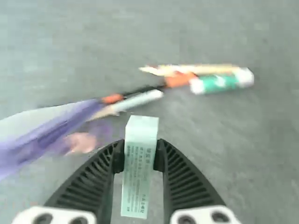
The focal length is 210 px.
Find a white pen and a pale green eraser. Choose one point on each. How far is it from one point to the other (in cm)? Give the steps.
White pen: pixel (137, 99), depth ≈ 31.6 cm
Pale green eraser: pixel (137, 163), depth ≈ 12.4 cm
Gap in the image plane ≈ 5.2 cm
Depth gap = 31.6 - 12.4 = 19.2 cm
Distance = sqrt(gap in the image plane^2 + depth gap^2) = sqrt(5.2^2 + 19.2^2) = 19.9 cm
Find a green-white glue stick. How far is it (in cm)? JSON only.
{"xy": [219, 82], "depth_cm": 29.7}
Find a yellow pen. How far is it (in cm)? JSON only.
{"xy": [187, 69], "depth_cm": 31.2}
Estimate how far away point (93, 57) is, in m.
0.333
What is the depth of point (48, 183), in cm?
32.4
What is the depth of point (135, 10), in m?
0.338
